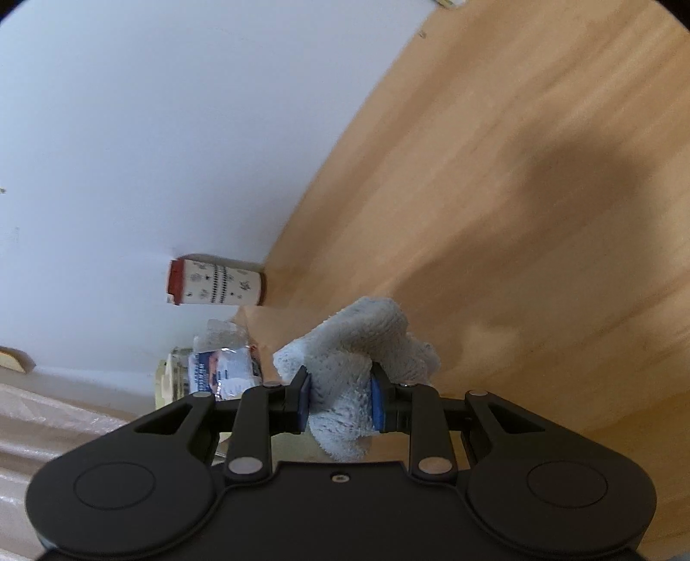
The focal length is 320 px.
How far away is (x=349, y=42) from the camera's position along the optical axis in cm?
23.6

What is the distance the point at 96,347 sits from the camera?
0.68 metres

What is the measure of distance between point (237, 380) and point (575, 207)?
1.870 feet

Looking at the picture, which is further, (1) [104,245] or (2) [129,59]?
(1) [104,245]

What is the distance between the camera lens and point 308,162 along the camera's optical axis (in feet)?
1.21

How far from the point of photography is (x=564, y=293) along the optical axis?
0.549 ft

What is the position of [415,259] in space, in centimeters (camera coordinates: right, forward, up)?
(6.3, 29.7, 3.2)

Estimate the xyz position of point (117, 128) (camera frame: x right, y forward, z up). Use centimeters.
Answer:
(-26.8, 26.7, 19.2)

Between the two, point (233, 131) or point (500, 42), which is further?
point (233, 131)

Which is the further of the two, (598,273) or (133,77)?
(133,77)

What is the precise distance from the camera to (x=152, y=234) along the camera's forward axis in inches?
17.03

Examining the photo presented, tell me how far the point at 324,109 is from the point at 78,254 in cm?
46.8

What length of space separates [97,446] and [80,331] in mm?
840

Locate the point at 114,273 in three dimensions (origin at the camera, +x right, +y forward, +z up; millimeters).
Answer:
(-424, 474, 36)

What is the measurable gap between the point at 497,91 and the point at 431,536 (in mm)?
304

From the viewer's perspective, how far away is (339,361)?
0.12 metres

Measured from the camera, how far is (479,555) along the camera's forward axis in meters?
0.03

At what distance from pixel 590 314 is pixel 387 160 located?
284mm

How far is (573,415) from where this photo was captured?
0.486 feet

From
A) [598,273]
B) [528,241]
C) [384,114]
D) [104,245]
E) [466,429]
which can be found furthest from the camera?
[104,245]

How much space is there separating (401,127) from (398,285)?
0.18 m

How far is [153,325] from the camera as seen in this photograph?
65.5 centimetres

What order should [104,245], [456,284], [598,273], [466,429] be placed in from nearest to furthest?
1. [466,429]
2. [598,273]
3. [456,284]
4. [104,245]
